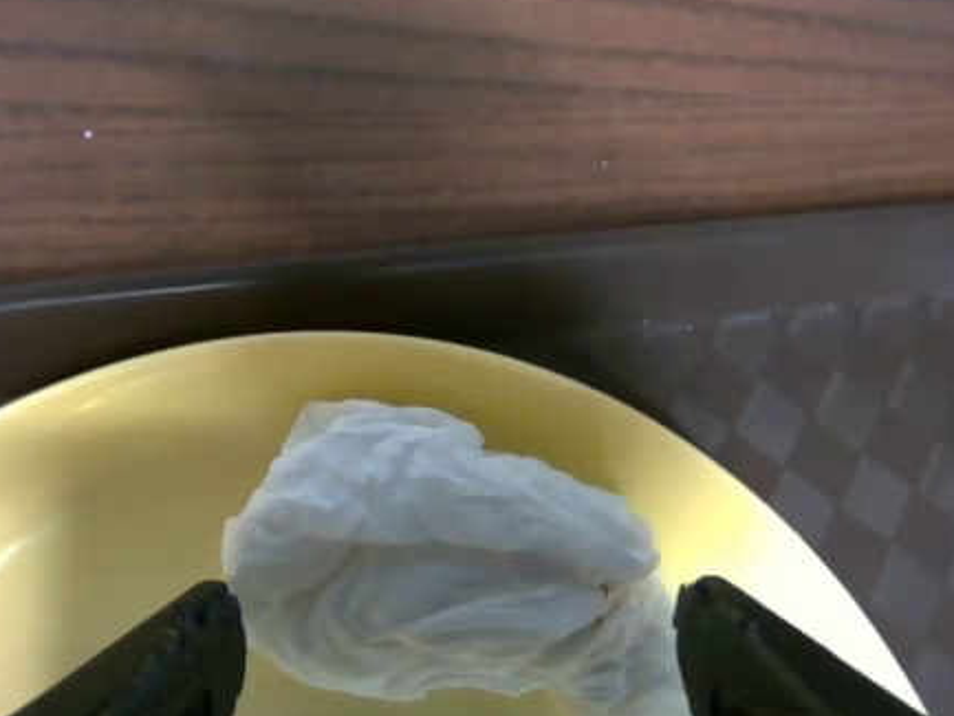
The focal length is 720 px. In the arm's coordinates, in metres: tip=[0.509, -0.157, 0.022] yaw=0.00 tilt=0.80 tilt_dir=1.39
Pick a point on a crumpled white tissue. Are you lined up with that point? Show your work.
Crumpled white tissue: pixel (430, 549)
Going straight down, the gripper lands at: (447, 618)
Error right in the picture ≈ -0.002 m
Error up in the picture ≈ 0.009 m
Picture right, in the arm's axes = (cos(yaw), sin(yaw)) = (cos(0.00), sin(0.00)) = (1.000, 0.000)
Picture up, in the arm's axes = (-sin(yaw), cos(yaw)) = (0.000, 1.000)
Move = error right × picture right + error up × picture up = -0.002 × (1.000, 0.000) + 0.009 × (0.000, 1.000) = (-0.002, 0.009) m
Goal = tip + move = (0.509, -0.157) + (-0.002, 0.009) = (0.507, -0.148) m
Length of the move = √((-0.002)² + 0.009²) = 0.009 m
Lined up (within 0.02 m)? 0.009 < 0.02, so yes
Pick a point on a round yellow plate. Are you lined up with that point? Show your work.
Round yellow plate: pixel (34, 543)
Going straight down, the gripper lands at: (447, 618)
Error right in the picture ≈ -0.059 m
Error up in the picture ≈ 0.010 m
Picture right, in the arm's axes = (cos(yaw), sin(yaw)) = (cos(0.00), sin(0.00)) = (1.000, 0.000)
Picture up, in the arm's axes = (-sin(yaw), cos(yaw)) = (0.000, 1.000)
Move = error right × picture right + error up × picture up = -0.059 × (1.000, 0.000) + 0.010 × (0.000, 1.000) = (-0.059, 0.010) m
Goal = tip + move = (0.509, -0.157) + (-0.059, 0.010) = (0.450, -0.147) m
Length of the move = √((-0.059)² + 0.010²) = 0.060 m
Lined up (within 0.02 m)? 0.060 ≥ 0.02, so no
